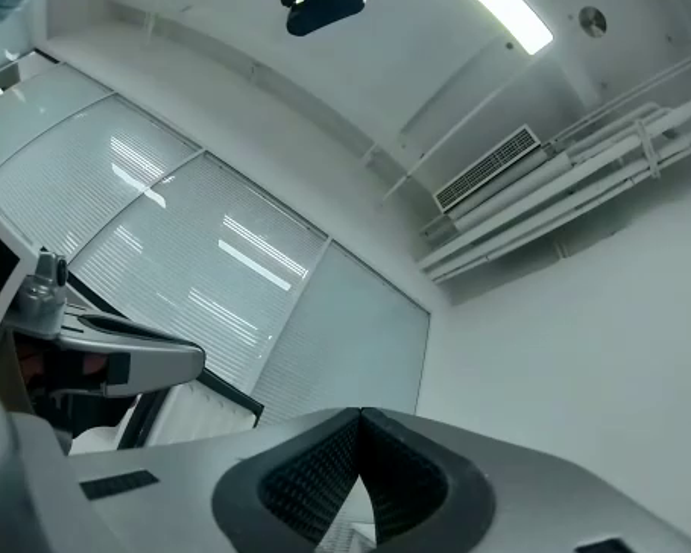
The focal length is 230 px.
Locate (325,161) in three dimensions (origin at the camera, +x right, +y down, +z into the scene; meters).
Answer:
(-0.192, -1.067, 2.019)

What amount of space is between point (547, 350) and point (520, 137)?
4.627ft

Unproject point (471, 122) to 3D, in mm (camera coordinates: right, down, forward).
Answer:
(1057, -1354, 1604)

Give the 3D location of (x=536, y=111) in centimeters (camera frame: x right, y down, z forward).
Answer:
(153.4, -140.1, 128.4)

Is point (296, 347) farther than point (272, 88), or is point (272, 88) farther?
point (272, 88)

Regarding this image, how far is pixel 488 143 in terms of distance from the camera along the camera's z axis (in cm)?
167.0

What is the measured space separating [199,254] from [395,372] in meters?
1.428

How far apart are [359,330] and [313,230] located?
0.776 meters

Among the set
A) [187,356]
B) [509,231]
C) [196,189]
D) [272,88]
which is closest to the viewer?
[187,356]

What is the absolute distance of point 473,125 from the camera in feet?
5.305

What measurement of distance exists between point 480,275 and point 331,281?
1.544 m

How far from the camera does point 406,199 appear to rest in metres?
2.434

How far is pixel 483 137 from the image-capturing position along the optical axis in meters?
1.652

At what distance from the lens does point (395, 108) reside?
1767mm

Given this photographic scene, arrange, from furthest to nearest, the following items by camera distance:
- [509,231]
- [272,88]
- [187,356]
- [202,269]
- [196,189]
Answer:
[272,88]
[509,231]
[196,189]
[202,269]
[187,356]

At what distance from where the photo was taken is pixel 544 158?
113.8 centimetres

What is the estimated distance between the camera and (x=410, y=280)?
1.960 metres

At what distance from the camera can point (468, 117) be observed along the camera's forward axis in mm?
1310

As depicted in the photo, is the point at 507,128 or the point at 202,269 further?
the point at 507,128

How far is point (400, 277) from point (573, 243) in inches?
57.34

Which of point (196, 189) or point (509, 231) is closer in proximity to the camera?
point (196, 189)

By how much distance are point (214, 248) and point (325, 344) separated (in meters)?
0.837

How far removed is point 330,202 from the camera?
1824mm
